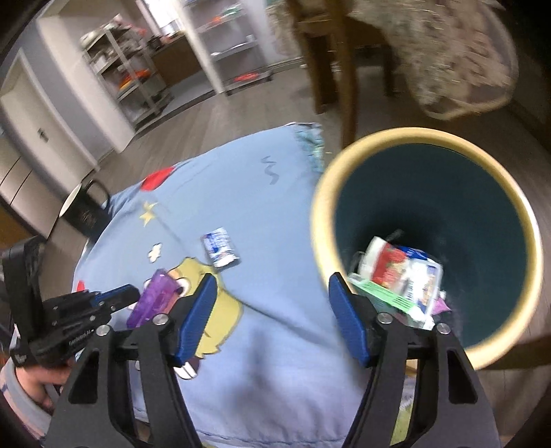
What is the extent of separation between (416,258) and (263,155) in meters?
0.285

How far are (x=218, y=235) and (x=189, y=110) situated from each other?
5.136 ft

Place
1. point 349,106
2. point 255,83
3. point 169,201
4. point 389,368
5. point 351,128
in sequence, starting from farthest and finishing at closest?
point 255,83 → point 351,128 → point 349,106 → point 169,201 → point 389,368

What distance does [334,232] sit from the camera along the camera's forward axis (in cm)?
17.4

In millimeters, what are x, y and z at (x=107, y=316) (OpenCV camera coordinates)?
(-158, 86, 143)

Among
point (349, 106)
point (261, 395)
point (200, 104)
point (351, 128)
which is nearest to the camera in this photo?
point (261, 395)

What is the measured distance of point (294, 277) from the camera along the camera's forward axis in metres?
0.180

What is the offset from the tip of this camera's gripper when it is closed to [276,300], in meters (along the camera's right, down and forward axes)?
(0.002, 0.026, 0.040)

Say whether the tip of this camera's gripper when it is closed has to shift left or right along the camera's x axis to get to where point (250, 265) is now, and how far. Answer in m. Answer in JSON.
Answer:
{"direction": "left", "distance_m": 0.023}

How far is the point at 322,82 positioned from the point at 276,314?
831 millimetres

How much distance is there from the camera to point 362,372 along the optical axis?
0.400ft

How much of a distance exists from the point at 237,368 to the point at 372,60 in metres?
1.754

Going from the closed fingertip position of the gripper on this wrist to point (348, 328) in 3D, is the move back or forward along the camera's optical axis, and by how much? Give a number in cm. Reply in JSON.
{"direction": "back", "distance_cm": 4.8}

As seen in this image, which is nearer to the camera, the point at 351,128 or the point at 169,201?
the point at 169,201

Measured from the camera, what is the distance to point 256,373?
0.469 ft

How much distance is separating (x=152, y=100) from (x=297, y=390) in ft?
8.001

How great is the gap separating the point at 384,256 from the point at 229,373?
0.249 meters

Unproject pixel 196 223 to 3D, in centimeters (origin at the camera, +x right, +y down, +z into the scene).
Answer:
(-9.8, -0.3, 26.1)

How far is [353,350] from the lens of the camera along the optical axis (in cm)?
7.0

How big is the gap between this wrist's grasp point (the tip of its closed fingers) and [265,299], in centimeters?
5.2

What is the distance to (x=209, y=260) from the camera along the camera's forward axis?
0.216m

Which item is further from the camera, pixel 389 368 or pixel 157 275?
pixel 157 275

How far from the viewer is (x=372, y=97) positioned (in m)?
0.741

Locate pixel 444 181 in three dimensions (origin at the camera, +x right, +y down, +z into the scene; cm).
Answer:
(22.7, -5.9, 20.8)

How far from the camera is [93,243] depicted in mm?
342

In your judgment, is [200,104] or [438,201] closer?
[438,201]

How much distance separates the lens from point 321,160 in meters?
0.328
